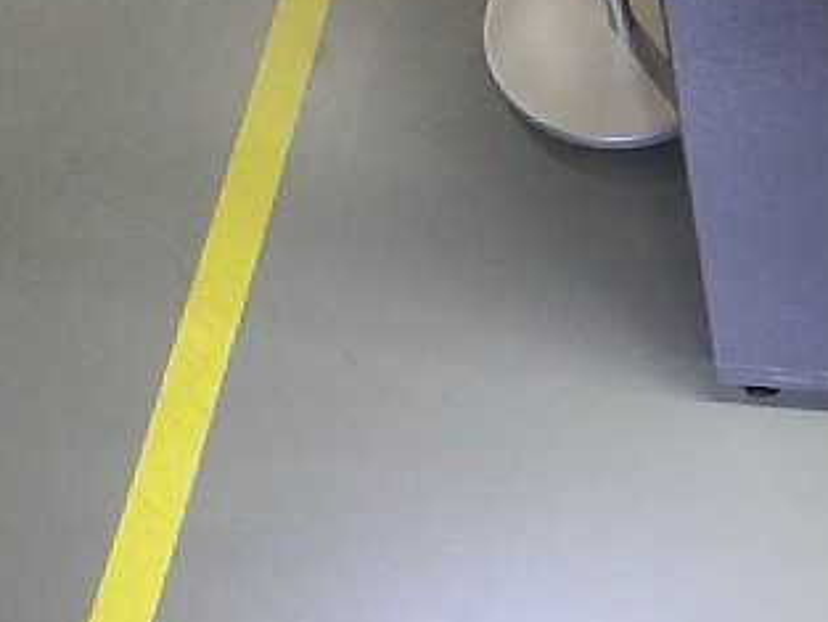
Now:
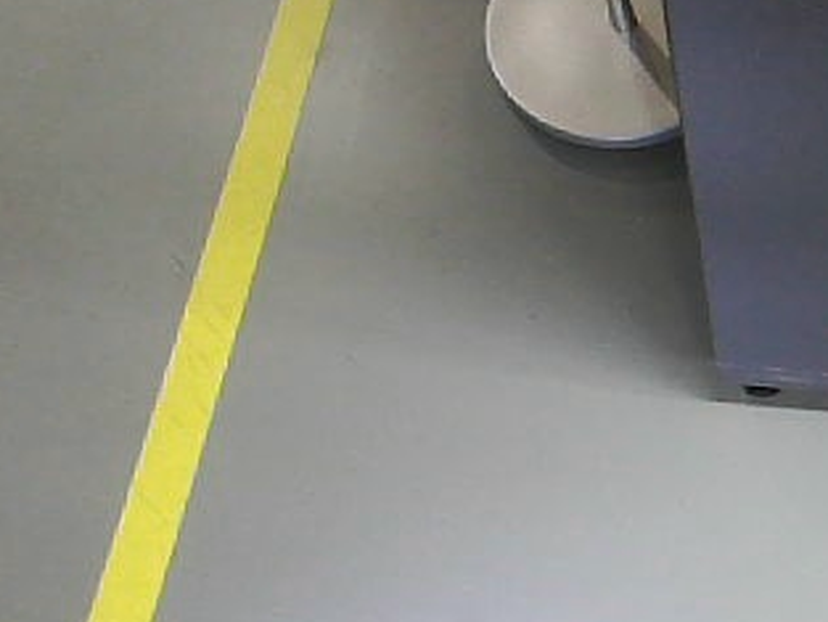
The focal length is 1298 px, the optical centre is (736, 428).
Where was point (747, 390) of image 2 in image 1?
[746, 390]
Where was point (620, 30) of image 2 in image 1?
[618, 31]
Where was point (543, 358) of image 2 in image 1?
[543, 359]
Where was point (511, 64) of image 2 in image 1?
[510, 65]
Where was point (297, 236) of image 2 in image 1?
[296, 237]
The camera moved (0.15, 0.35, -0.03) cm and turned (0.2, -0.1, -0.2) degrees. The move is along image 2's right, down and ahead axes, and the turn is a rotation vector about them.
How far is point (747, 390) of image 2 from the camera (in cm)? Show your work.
In image 1: (746, 390)
Lens distortion: small
Corrected for the turn = (746, 390) rotated by (-0.2, 0.1, 0.2) degrees = (748, 395)
Parallax in y = 395 − 390 = 5 px, too small to triangulate
Depth by eye ≈ 116.6 cm
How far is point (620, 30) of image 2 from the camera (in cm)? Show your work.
In image 1: (618, 31)
Lens distortion: small
Corrected for the turn = (618, 31) rotated by (-0.2, 0.1, 0.2) degrees = (622, 36)
Parallax in y = 36 − 30 = 6 px, too small to triangulate
Depth by eye ≈ 135.0 cm
